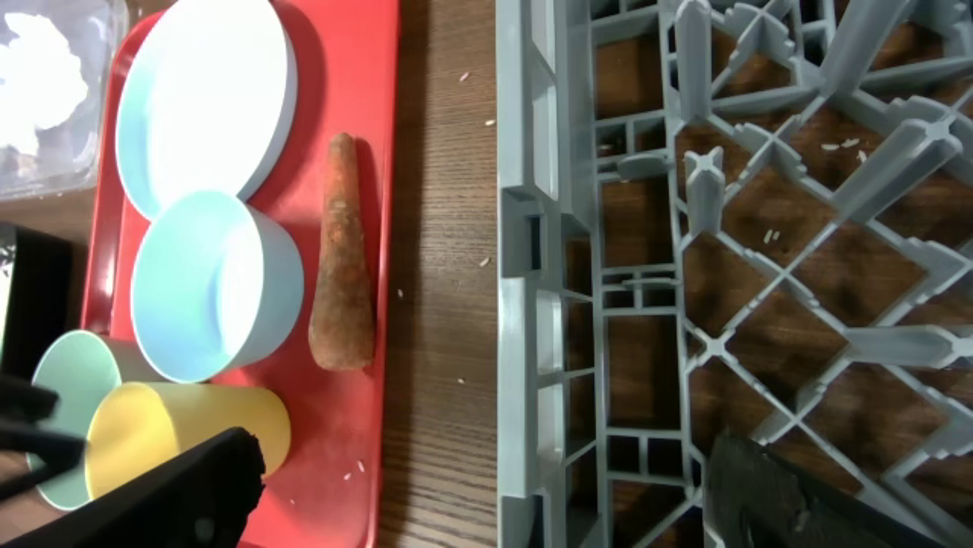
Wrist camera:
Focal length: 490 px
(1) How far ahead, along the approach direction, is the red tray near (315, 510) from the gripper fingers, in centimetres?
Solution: 13.6 centimetres
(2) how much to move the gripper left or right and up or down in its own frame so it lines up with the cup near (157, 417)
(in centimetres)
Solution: Left: 17.1 centimetres, down: 10.5 centimetres
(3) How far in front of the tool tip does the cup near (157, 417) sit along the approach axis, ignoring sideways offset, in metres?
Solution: 0.129 metres
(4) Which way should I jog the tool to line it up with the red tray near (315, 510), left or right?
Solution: Left
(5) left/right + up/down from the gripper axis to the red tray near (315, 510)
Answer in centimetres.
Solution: Left: 10.1 centimetres, down: 18.1 centimetres
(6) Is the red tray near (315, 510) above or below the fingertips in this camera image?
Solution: Below
